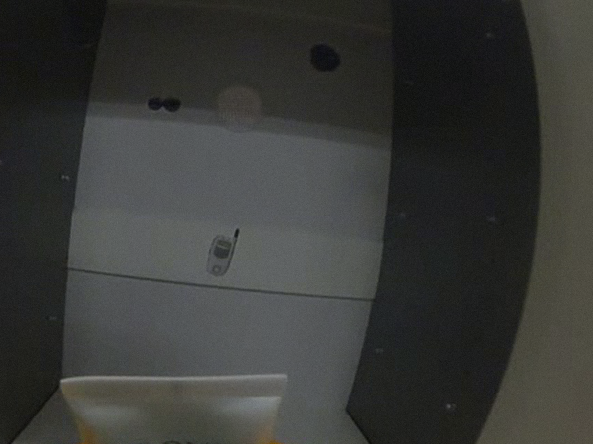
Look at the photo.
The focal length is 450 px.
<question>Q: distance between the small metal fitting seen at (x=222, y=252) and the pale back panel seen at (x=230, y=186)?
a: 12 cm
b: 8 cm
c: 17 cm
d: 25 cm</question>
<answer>b</answer>
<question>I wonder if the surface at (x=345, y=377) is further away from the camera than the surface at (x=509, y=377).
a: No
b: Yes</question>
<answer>b</answer>
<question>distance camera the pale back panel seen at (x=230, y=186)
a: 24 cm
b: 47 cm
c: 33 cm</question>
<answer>b</answer>
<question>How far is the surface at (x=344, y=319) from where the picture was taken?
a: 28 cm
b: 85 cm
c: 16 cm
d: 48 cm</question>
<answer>d</answer>
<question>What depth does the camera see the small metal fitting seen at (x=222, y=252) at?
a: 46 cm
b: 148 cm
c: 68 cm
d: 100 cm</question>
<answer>a</answer>
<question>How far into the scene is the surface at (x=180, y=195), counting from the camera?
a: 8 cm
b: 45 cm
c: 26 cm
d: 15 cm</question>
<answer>b</answer>
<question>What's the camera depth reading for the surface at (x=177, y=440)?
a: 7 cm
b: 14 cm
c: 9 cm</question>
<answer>c</answer>
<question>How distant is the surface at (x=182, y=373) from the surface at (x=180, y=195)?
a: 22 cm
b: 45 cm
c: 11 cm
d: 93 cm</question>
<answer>a</answer>
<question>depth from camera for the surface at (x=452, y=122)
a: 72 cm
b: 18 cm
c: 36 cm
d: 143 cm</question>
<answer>c</answer>
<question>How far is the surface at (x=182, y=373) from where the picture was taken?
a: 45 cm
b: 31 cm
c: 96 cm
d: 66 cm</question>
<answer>a</answer>
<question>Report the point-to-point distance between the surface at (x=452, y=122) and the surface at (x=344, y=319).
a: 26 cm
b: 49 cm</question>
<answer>a</answer>
